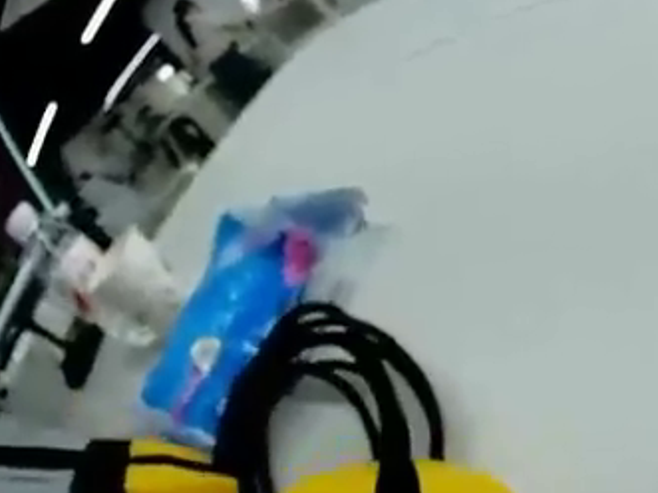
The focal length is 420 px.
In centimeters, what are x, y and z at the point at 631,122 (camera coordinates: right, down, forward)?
(14.4, -6.5, 16.1)

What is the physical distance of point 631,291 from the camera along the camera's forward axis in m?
0.117

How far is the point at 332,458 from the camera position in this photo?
6.06 inches

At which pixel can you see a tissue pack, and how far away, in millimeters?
(235,305), 245 millimeters

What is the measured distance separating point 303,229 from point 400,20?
483 mm

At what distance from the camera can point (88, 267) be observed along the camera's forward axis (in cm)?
33.1

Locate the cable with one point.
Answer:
(325,374)

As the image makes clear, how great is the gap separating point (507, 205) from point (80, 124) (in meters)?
4.841

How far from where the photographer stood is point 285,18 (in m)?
2.558

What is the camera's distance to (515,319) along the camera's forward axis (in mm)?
143

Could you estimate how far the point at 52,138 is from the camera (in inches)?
150.11

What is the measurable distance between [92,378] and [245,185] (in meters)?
0.306

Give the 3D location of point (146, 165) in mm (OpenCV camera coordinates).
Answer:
(-1839, -817, 3896)

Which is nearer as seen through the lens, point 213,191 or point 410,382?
point 410,382

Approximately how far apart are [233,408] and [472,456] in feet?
0.347

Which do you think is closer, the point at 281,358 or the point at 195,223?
the point at 281,358

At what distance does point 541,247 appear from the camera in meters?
0.156

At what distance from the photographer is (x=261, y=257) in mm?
258

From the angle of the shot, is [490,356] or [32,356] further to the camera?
[32,356]
